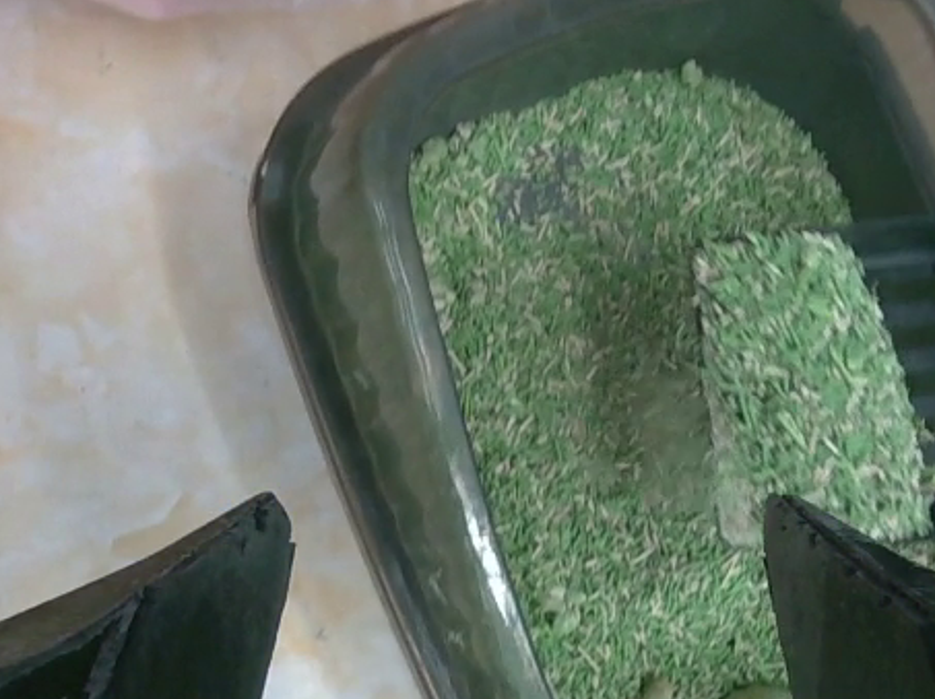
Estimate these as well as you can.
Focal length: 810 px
<question>To slide the litter box at (x=830, y=21) away from the centre of the photo, which side of it should you push on, right or left?</question>
<answer>left</answer>
<question>The litter box at (x=830, y=21) sits toward which compass direction, east or west, if this photo was taken with the camera level and looking north?</question>
<answer>east</answer>
